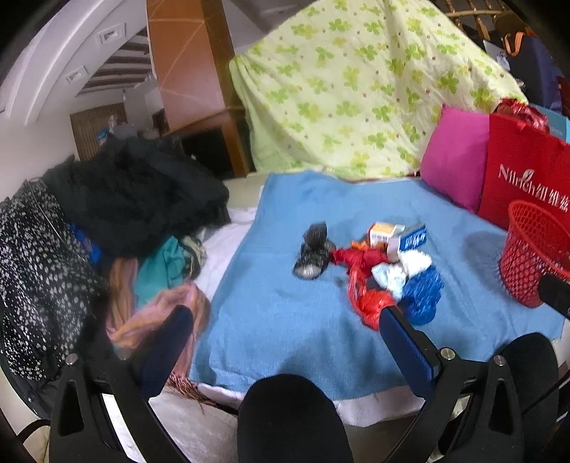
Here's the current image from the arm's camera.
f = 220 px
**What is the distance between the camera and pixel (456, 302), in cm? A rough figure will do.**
30 cm

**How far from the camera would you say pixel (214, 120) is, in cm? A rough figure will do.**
96 cm

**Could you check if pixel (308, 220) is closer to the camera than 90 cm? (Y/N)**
Y

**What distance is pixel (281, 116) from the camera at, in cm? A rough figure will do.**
100 cm

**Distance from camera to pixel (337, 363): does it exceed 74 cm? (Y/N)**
N

